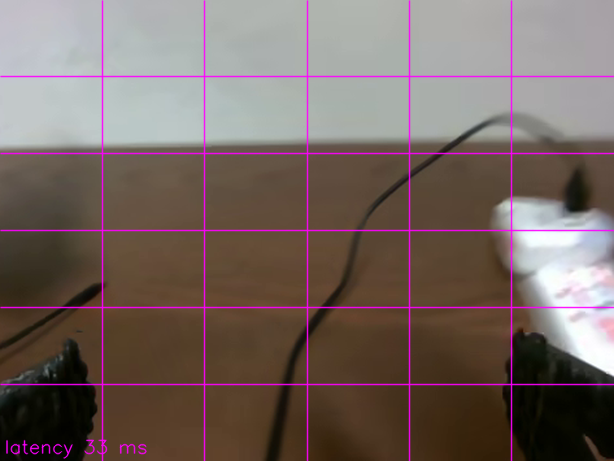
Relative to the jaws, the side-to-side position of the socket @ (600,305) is twenty centimetres to the right.
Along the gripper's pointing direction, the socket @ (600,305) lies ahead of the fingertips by sixteen centimetres.
